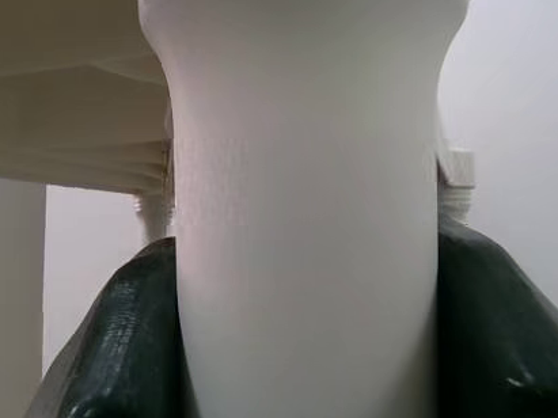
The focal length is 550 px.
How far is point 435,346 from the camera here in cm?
7.1

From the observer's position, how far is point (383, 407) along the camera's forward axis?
66 mm

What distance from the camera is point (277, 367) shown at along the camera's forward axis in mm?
64

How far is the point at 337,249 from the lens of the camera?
64 millimetres

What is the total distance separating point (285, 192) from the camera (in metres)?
0.063

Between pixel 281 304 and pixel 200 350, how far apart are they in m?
0.013

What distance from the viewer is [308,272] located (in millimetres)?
64

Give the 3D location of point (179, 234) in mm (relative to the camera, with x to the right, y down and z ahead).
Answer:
(-13, 3, 72)

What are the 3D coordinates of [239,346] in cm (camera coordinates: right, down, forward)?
(-0.5, 1.6, 6.5)

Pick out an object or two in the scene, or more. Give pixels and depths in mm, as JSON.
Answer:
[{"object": "leg", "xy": [308, 151], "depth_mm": 63}]

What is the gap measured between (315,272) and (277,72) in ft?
0.076

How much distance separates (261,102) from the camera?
63 millimetres

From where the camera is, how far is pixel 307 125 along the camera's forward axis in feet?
0.205

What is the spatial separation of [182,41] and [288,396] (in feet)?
0.145
